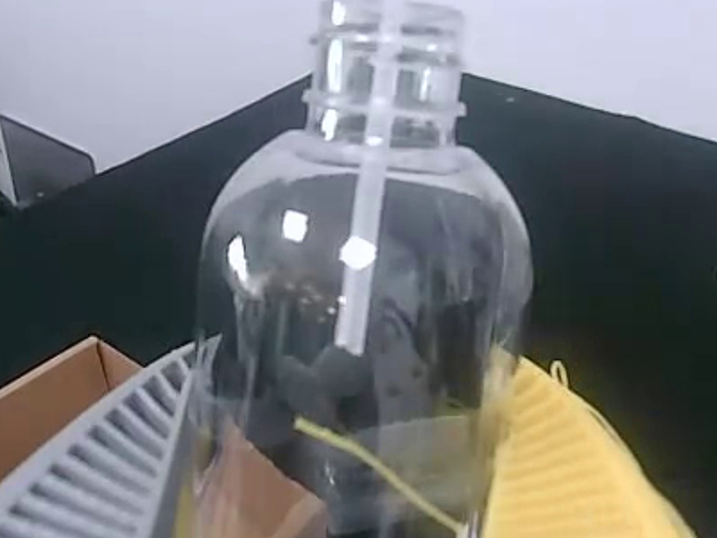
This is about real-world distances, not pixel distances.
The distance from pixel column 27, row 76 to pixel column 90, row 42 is 0.212 meters.
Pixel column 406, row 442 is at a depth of 0.101 meters.
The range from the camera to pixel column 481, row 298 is 0.102 meters.
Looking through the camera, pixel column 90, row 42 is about 1.142 meters away.
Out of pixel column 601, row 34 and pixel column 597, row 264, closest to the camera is pixel column 597, row 264.
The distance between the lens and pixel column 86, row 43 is 1.149 meters.
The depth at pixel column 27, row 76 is 1.289 meters.
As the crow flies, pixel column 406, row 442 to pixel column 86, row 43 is 1.174 meters.
